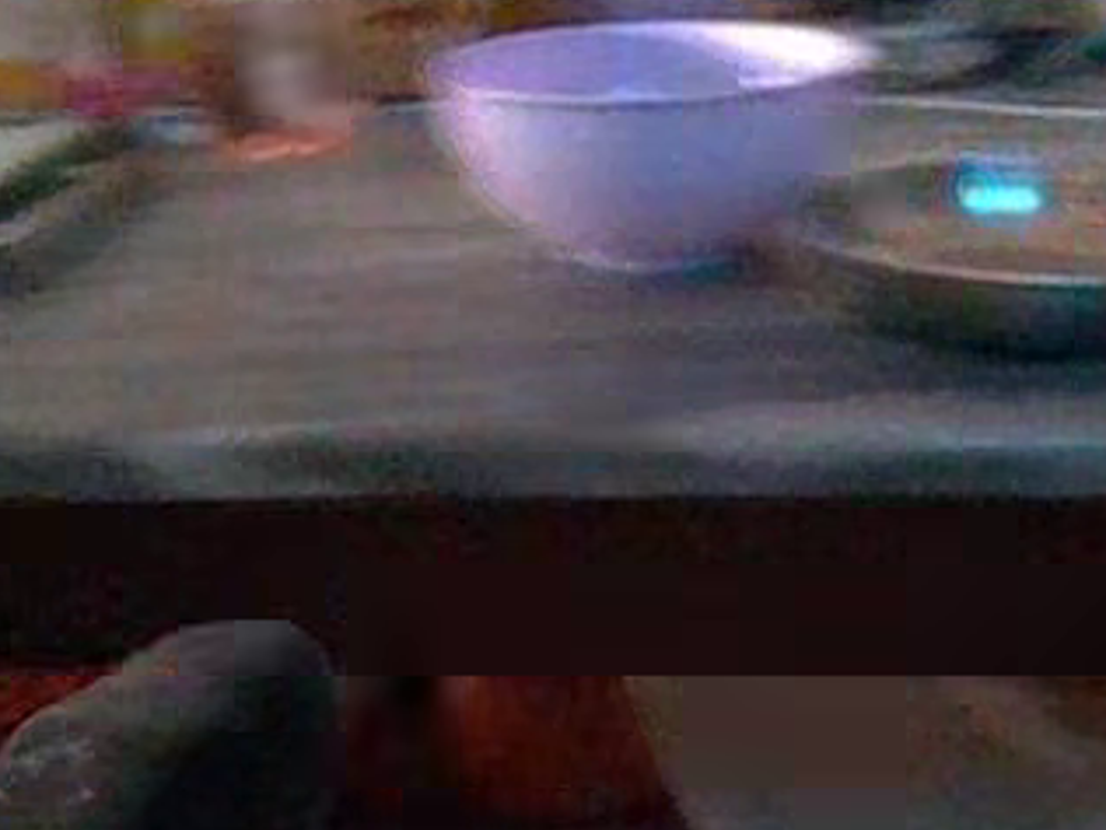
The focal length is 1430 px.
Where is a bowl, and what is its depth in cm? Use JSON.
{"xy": [631, 145], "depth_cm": 40.8}
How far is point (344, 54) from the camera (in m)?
0.690
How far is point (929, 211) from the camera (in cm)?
45.5
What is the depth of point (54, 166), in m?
0.567
